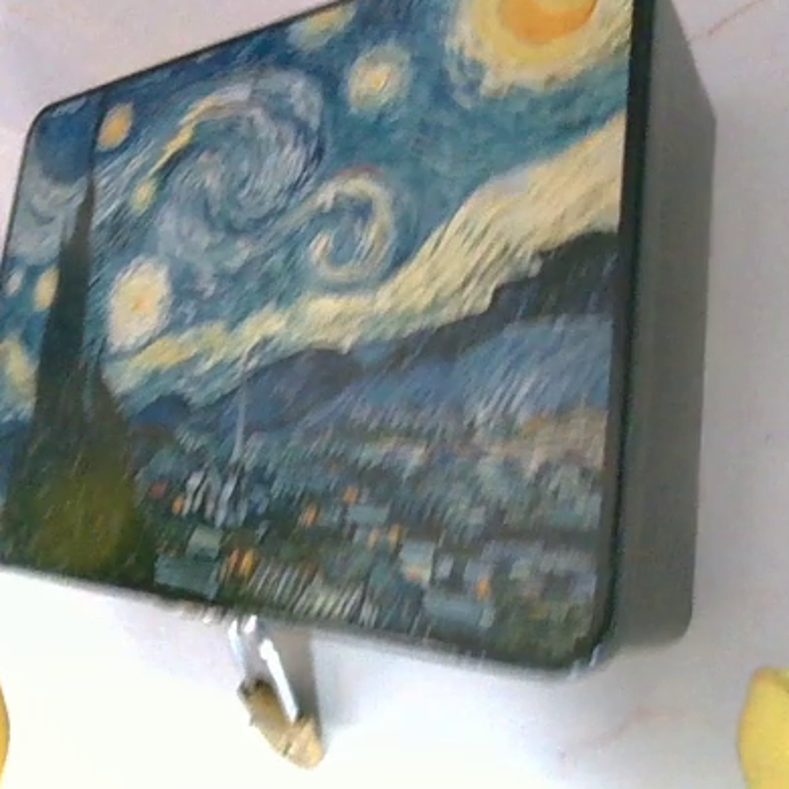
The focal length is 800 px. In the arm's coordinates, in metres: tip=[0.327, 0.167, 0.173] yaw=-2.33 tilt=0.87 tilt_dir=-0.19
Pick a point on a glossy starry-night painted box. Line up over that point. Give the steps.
Glossy starry-night painted box: at (324, 338)
Going straight down, the gripper lands at: (579, 667)
Error right in the picture ≈ -0.062 m
Error up in the picture ≈ 0.079 m
Picture right, in the arm's axes = (cos(yaw), sin(yaw)) = (cos(-2.33), sin(-2.33)) = (-0.688, -0.725)
Picture up, in the arm's axes = (-sin(yaw), cos(yaw)) = (0.725, -0.688)
Move = error right × picture right + error up × picture up = -0.062 × (-0.688, -0.725) + 0.079 × (0.725, -0.688) = (0.100, -0.009) m
Goal = tip + move = (0.327, 0.167) + (0.100, -0.009) = (0.427, 0.158) m
Distance to move = √(0.100² + (-0.009)²) = 0.100 m
Lined up already (within 0.02 m)? 0.100 ≥ 0.02, so no
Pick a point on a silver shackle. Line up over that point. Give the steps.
Silver shackle: at (272, 664)
Going straight down, the gripper lands at: (579, 667)
Error right in the picture ≈ -0.136 m
Error up in the picture ≈ -0.009 m
Picture right, in the arm's axes = (cos(yaw), sin(yaw)) = (cos(-2.33), sin(-2.33)) = (-0.688, -0.725)
Picture up, in the arm's axes = (-sin(yaw), cos(yaw)) = (0.725, -0.688)
Move = error right × picture right + error up × picture up = -0.136 × (-0.688, -0.725) + (-0.009) × (0.725, -0.688) = (0.087, 0.105) m
Goal = tip + move = (0.327, 0.167) + (0.087, 0.105) = (0.414, 0.272) m
Distance to move = √(0.087² + 0.105²) = 0.136 m
Lined up already (within 0.02 m)? 0.136 ≥ 0.02, so no
